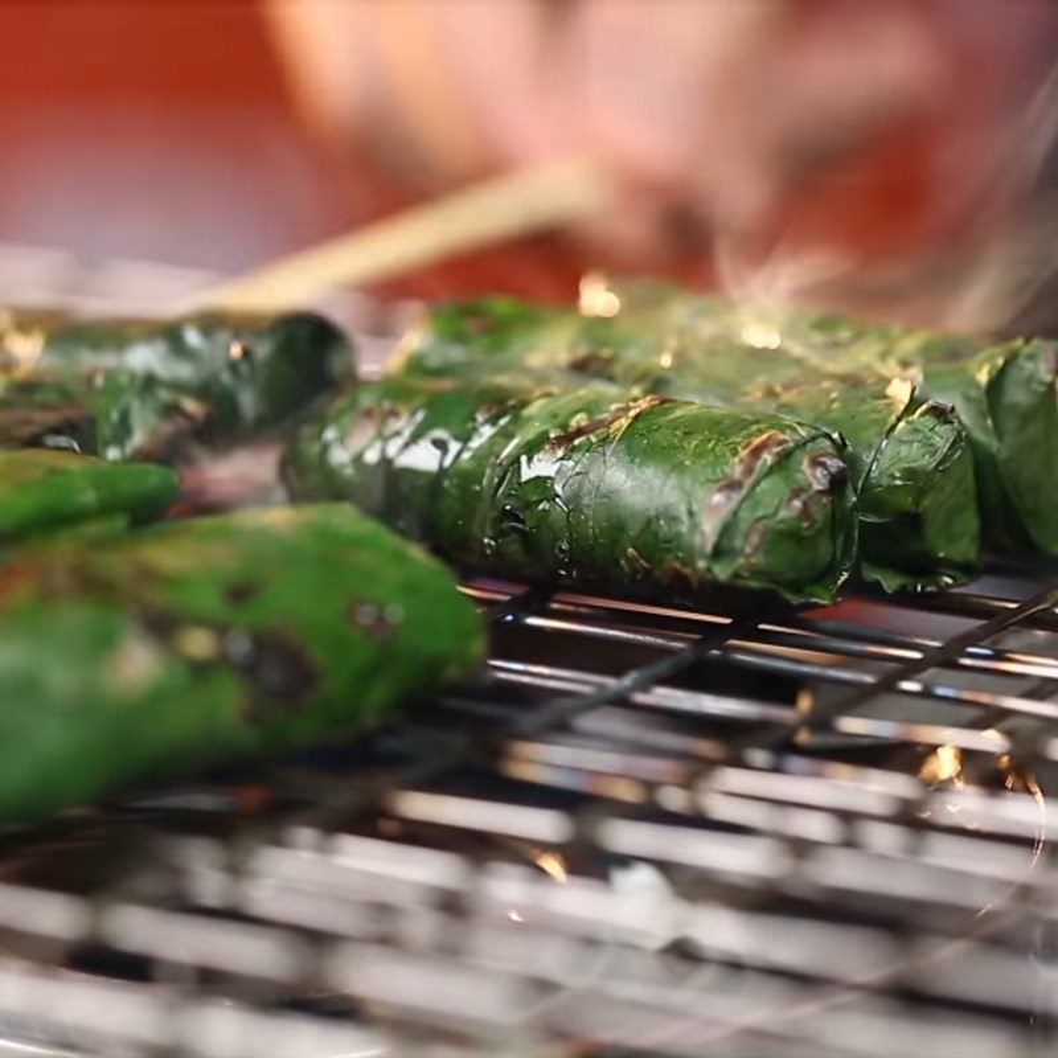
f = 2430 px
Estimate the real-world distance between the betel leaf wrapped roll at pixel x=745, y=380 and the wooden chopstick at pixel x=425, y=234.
136 millimeters

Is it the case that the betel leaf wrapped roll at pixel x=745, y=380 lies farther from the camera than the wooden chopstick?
no

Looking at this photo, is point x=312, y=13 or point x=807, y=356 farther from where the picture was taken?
point x=312, y=13

